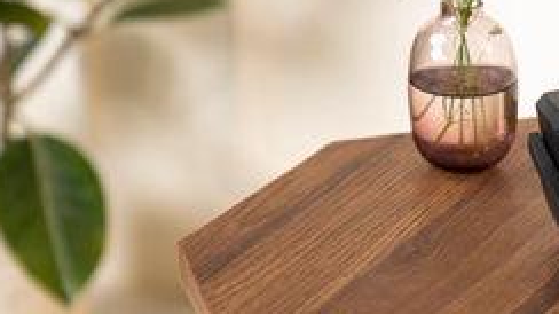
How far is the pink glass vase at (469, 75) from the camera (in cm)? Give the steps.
Edge pixels: (453, 1), (453, 171)
Physical span ≈ 14.7 cm
Span in pixels = 171 - 1 = 170 px
Focal length ≈ 1640 px
Distance from the camera = focal length * physical span / span in pixels = 1640 * 14.7 / 170 = 141.8 cm
